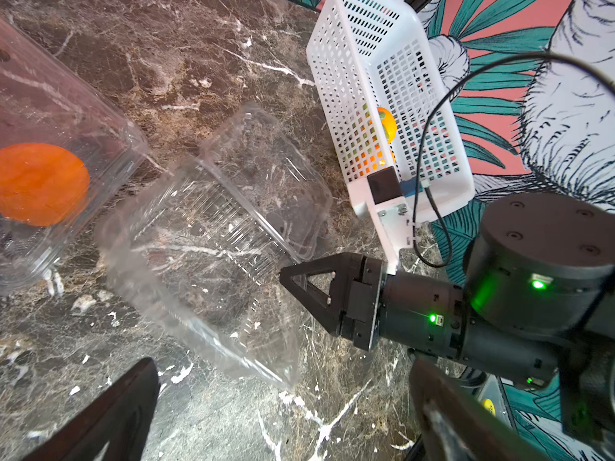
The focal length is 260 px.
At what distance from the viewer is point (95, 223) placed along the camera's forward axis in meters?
0.21

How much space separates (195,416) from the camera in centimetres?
23.2

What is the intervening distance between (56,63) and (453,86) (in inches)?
26.84

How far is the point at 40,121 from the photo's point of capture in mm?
194

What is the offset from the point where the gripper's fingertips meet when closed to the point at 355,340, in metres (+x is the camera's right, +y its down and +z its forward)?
(0.046, 0.032, 0.113)

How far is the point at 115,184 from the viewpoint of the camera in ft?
0.73

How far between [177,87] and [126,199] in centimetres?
13.9

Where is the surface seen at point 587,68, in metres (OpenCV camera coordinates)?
(0.443, -0.242, 0.455)

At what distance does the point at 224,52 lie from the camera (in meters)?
0.33

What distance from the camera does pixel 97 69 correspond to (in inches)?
8.99

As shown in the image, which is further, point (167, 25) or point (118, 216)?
point (167, 25)

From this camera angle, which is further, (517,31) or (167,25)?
(517,31)

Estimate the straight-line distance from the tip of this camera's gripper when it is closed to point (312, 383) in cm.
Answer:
25.9

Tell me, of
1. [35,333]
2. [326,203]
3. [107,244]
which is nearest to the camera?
[35,333]

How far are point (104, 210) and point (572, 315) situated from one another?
32.5 centimetres

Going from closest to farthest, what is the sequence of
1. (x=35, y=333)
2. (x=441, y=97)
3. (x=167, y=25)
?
(x=35, y=333), (x=167, y=25), (x=441, y=97)

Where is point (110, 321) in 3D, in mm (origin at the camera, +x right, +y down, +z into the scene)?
(-166, 72, 203)

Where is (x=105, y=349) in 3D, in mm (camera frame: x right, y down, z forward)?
(-166, 91, 198)

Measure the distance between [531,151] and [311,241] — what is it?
469 mm

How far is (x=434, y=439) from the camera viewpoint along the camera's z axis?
89mm

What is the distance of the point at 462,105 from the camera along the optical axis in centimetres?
58.7

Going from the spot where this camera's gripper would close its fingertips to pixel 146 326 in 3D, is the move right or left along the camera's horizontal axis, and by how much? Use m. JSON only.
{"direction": "left", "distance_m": 0.134}

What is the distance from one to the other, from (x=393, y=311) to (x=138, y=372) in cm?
17.1

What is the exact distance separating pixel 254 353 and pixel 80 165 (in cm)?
22.9

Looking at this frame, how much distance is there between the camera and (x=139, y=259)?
0.737 feet

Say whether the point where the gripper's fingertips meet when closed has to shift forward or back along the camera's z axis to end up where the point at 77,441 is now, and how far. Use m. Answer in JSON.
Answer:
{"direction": "back", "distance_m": 0.040}

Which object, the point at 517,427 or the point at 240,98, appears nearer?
the point at 240,98
